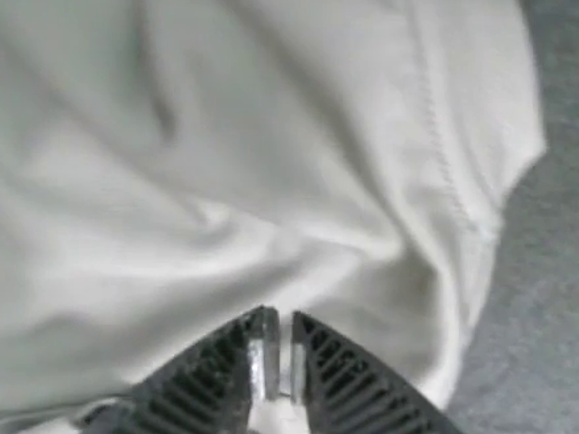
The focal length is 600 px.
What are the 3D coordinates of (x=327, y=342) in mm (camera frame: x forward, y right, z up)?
(115, 7, -24)

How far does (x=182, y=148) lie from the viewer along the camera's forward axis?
157 mm

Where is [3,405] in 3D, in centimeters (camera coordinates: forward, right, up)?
(17.6, -8.4, -5.5)

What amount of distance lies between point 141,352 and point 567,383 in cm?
13.2

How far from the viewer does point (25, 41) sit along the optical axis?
154mm

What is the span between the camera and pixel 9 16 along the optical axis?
0.500ft

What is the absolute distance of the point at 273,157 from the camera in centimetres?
15.7

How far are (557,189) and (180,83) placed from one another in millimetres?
109

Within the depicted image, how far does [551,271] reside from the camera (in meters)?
0.18

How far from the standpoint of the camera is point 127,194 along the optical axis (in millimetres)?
161

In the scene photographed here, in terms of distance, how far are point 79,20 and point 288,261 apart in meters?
0.08

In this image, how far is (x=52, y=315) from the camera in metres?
0.17

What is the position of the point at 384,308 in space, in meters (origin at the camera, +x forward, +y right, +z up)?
(0.166, 0.026, -0.025)

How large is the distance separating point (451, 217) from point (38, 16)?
11.6 cm

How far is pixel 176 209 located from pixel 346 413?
8.4cm

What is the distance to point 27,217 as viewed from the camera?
0.16 m

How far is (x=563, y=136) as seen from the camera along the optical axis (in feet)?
0.55
